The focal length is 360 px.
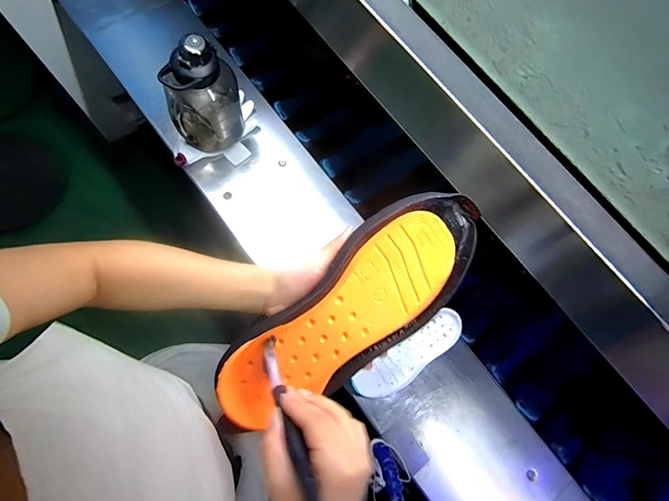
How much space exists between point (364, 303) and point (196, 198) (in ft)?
4.333

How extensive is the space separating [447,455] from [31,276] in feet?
2.211

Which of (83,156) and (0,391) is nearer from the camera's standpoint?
(0,391)

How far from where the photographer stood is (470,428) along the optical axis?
2.181ft

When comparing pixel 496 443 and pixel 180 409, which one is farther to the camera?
pixel 496 443

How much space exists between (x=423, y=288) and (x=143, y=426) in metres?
0.265

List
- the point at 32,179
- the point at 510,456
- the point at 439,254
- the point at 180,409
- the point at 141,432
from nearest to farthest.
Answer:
the point at 141,432
the point at 180,409
the point at 439,254
the point at 510,456
the point at 32,179

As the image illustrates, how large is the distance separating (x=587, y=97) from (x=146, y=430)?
0.507m

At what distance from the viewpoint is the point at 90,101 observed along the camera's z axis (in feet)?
3.844

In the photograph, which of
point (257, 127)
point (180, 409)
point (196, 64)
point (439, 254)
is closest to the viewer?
point (180, 409)

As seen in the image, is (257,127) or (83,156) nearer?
(257,127)

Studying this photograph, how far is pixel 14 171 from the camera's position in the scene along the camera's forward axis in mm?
1320

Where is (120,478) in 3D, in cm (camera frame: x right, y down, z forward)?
(-11.8, 12.6, 20.0)

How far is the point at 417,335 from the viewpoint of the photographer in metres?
0.691

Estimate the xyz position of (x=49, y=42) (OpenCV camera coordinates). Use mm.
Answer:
(-763, -558, 969)

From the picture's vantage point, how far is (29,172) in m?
1.330

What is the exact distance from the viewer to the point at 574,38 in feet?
1.364

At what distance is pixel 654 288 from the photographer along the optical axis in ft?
1.058

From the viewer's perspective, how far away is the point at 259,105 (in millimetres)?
804

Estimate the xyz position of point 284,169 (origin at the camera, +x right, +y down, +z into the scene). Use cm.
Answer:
(-10.9, -17.7, 78.7)

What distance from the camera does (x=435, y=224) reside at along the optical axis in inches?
14.14

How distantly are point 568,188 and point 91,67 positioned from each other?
128.7 cm

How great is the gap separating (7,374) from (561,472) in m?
0.825
